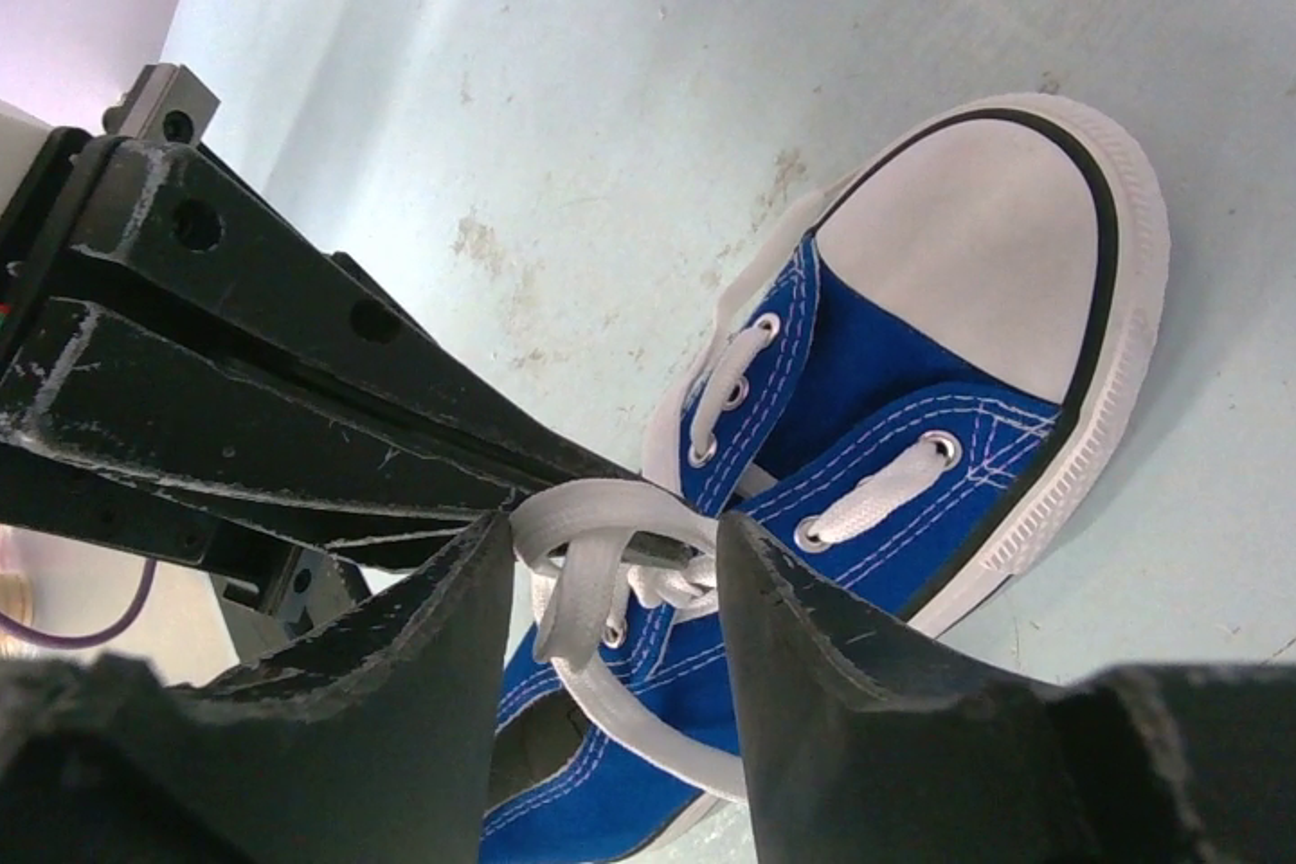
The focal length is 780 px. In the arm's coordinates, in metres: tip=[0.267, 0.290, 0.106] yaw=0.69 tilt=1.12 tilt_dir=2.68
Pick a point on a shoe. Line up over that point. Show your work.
Shoe: at (897, 418)
Spot straight below the gripper: (835, 513)
Offset right in the picture ≈ 0.035 m
Offset up in the picture ≈ 0.023 m
Picture right, in the arm's axes = (cos(yaw), sin(yaw)) = (cos(0.69), sin(0.69)) = (0.771, 0.637)
Picture up, in the arm's axes = (-sin(yaw), cos(yaw)) = (-0.637, 0.771)
Move = offset right × picture right + offset up × picture up = 0.035 × (0.771, 0.637) + 0.023 × (-0.637, 0.771) = (0.012, 0.040) m
Target = tip + move = (0.267, 0.290) + (0.012, 0.040) = (0.279, 0.330) m
Distance to move = √(0.012² + 0.040²) = 0.042 m
Lined up already (within 0.02 m)? 0.042 ≥ 0.02, so no
